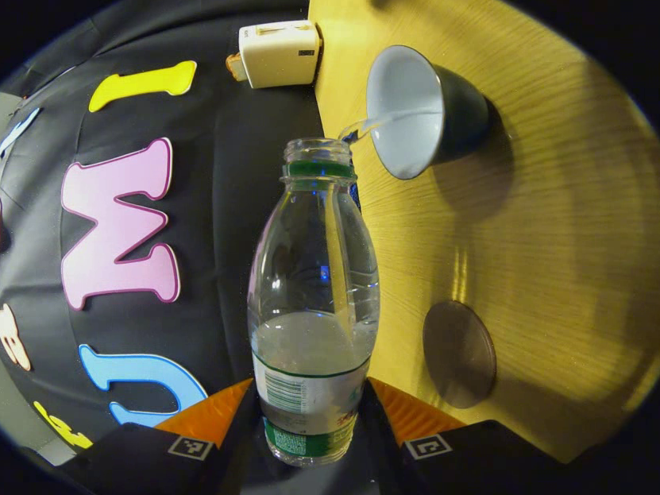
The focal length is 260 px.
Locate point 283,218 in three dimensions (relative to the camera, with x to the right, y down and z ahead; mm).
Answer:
(-18, -13, 95)

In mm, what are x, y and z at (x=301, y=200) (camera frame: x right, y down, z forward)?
(-11, -20, 95)

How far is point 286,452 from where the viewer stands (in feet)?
0.33

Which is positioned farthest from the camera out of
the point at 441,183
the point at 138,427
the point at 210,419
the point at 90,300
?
the point at 90,300

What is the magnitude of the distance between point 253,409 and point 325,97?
0.57 m

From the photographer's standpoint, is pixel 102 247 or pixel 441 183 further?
pixel 102 247

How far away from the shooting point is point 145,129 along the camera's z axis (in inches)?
14.48

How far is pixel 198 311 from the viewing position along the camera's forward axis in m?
0.39

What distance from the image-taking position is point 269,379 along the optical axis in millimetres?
94

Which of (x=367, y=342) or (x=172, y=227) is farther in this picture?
(x=172, y=227)

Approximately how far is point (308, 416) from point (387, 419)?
3.7cm

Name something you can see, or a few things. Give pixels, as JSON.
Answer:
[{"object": "toaster", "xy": [279, 53]}, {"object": "teacup", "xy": [410, 113]}, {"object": "clear water bottle", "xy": [312, 291]}, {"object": "round brown coaster", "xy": [459, 353]}]

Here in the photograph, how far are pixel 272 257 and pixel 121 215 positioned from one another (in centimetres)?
45.2

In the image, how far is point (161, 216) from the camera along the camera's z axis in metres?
0.38

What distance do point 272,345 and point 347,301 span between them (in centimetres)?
3.6

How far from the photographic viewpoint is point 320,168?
0.09 meters

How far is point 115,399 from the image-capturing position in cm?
31.0

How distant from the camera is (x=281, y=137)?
46.1 cm
